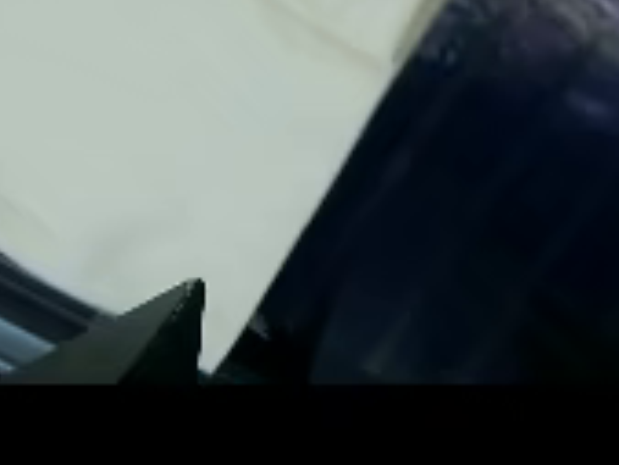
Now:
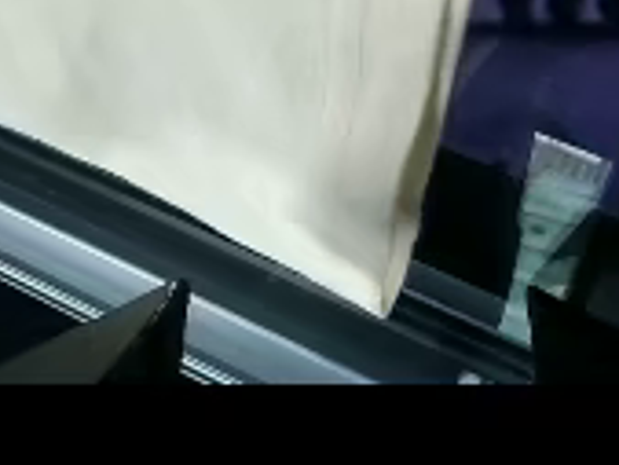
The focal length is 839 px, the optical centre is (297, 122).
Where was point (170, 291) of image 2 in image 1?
on the gripper
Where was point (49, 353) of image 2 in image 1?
on the gripper
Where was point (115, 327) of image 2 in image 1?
on the gripper
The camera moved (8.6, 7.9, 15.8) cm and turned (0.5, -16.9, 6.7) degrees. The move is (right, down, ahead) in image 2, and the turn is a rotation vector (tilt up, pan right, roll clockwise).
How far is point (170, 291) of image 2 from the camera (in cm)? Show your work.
Match in image 1: it moves with the camera, so can't triangulate
Depth by eye: about 18.5 cm
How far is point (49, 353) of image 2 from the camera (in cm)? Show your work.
Match in image 1: it moves with the camera, so can't triangulate
Depth by eye: about 14.6 cm
